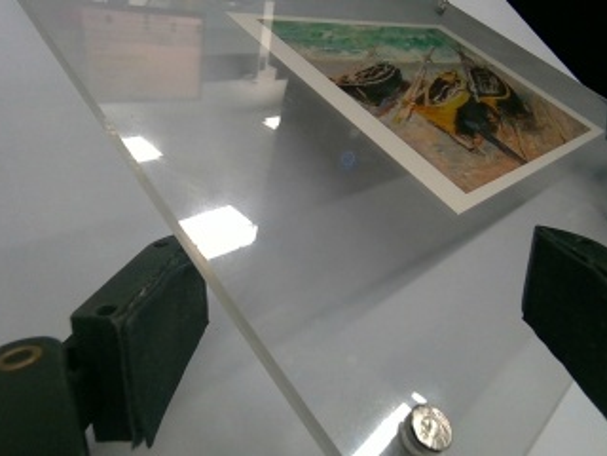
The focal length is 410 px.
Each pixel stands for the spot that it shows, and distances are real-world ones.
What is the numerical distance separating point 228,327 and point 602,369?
0.10 m

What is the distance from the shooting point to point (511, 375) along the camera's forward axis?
0.509ft

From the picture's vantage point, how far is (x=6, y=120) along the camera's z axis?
5.50 inches

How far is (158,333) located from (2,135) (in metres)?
0.11

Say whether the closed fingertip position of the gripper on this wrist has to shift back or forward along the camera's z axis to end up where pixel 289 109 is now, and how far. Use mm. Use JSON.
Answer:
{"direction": "forward", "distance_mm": 31}

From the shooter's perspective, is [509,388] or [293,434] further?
[509,388]

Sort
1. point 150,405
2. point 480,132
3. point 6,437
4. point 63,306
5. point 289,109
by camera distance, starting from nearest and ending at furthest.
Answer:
point 6,437 < point 150,405 < point 63,306 < point 289,109 < point 480,132

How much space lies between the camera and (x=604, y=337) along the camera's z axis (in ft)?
0.23

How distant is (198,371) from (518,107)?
0.20m

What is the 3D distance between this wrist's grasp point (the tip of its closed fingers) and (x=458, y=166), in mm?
62

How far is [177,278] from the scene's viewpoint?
7.8cm

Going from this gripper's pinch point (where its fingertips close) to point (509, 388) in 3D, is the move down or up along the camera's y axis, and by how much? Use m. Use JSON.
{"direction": "down", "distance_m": 0.053}

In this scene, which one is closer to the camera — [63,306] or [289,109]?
[63,306]

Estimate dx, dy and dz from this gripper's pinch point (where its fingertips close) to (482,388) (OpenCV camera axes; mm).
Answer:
(51, 51, 33)

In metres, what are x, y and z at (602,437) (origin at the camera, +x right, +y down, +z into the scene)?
(0.132, 0.092, 0.174)

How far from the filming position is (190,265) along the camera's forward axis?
8.3 centimetres

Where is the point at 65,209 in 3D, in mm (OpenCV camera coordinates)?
(-75, -6, 132)

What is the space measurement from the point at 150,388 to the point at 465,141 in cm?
14.7

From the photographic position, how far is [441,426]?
70 millimetres

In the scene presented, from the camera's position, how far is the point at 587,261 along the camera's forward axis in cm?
7.6

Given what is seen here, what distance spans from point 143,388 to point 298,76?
0.434 feet

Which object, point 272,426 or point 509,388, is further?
point 509,388

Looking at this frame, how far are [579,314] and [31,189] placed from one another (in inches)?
5.95

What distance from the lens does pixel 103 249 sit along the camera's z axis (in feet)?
0.43

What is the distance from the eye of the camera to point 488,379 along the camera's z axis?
14.9 centimetres

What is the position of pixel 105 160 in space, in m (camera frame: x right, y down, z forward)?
(-0.069, -0.024, 0.147)

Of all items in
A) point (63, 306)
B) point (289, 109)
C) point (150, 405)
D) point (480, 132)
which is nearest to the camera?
point (150, 405)
